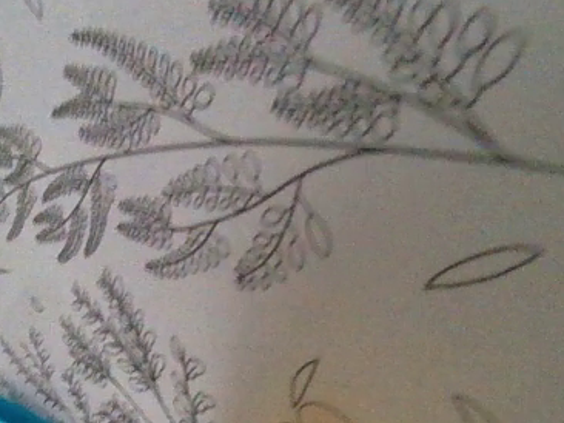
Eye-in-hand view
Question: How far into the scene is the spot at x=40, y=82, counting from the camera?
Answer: 9.6 cm

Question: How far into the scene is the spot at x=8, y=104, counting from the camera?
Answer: 10.4 cm

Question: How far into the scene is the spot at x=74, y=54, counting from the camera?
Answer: 8.8 cm

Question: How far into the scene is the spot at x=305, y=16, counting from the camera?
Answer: 6.3 cm

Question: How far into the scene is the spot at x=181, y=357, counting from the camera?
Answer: 8.8 cm

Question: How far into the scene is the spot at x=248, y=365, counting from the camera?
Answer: 7.9 cm

